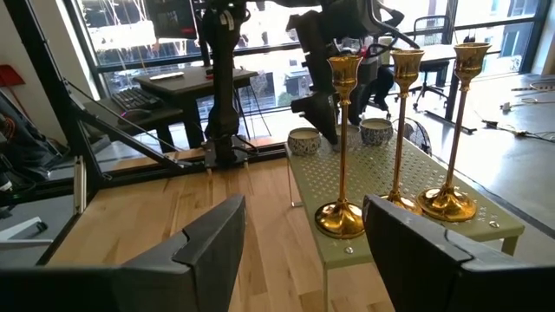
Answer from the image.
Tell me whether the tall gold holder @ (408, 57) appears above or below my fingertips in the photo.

Above

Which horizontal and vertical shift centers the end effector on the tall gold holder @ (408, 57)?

10.8 cm right, then 5.1 cm up

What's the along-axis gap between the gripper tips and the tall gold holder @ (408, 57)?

Approximately 18.8 cm

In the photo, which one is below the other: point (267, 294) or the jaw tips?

Point (267, 294)

